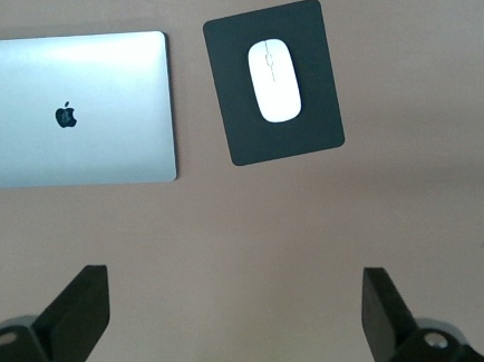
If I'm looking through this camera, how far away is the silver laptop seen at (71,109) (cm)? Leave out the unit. 60.9
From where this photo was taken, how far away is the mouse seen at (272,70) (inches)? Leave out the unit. 23.0
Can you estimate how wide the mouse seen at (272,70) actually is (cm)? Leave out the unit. 5.7
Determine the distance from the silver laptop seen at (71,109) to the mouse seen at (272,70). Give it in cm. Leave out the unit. 28.9
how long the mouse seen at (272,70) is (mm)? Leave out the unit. 112
